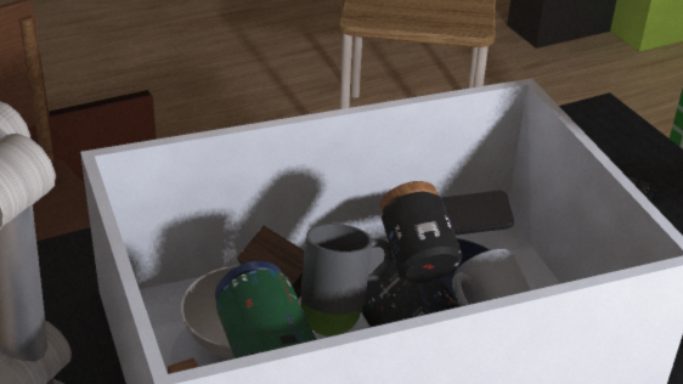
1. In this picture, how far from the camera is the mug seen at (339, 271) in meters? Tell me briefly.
It's 1.20 m away.
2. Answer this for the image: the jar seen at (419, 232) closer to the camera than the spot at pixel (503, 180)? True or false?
true
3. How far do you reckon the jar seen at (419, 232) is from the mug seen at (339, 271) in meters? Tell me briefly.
~0.10 m
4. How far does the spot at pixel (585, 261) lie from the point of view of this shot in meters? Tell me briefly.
Close to 1.40 m.
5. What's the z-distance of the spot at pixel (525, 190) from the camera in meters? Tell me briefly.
It's roughly 1.52 m from the lens.
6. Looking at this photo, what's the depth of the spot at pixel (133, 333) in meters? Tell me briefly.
Close to 1.11 m.
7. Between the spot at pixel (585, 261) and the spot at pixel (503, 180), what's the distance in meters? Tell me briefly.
Estimated: 0.20 m.
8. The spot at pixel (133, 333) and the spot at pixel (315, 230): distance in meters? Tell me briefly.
0.25 m or so.
